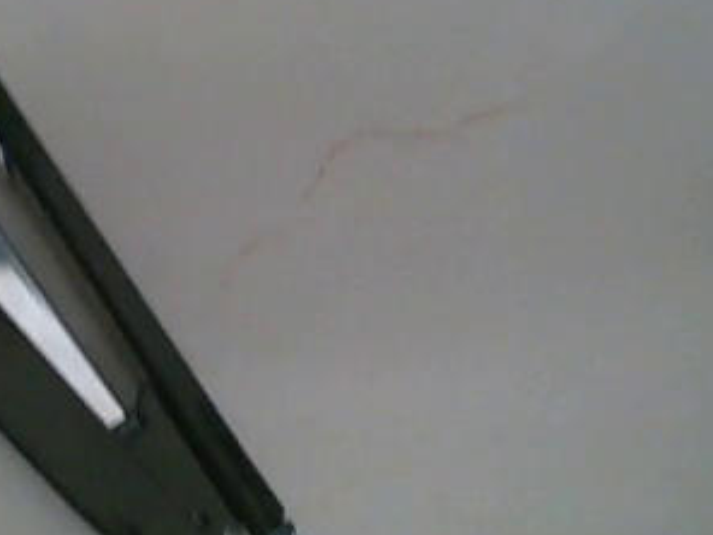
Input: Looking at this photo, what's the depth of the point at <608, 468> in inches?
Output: 11.5
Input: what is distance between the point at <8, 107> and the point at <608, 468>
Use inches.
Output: 7.8
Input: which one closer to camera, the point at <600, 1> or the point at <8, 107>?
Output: point at <8, 107>
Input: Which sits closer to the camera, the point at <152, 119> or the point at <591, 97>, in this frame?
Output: point at <152, 119>
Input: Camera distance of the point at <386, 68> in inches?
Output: 12.5
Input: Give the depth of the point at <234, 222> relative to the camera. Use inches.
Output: 11.0
